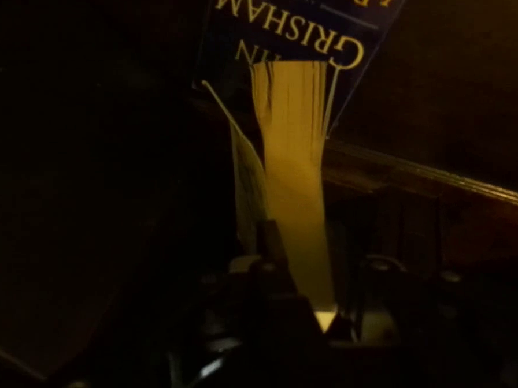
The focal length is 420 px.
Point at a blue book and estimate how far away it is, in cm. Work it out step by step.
Pixel: (272, 22)
Opposite edges: (206, 25), (372, 57)
Size in the image = sqrt((372 - 206)**2 + (57 - 25)**2) = 169 px
Physical size ~ 10.5 cm
Distance from the camera = focal length * physical size / size in the image = 420 * 10.5 / 169 = 26.1 cm
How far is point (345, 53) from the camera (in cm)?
25.6
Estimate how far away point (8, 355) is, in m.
0.186
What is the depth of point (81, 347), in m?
0.208
